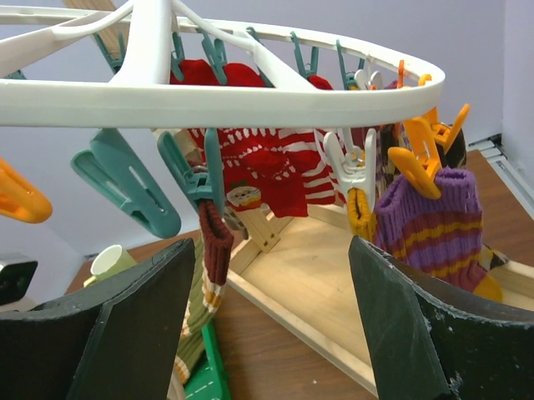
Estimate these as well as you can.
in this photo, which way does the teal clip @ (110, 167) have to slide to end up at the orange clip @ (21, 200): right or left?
Left.

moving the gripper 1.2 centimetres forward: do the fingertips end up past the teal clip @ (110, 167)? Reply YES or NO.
NO.

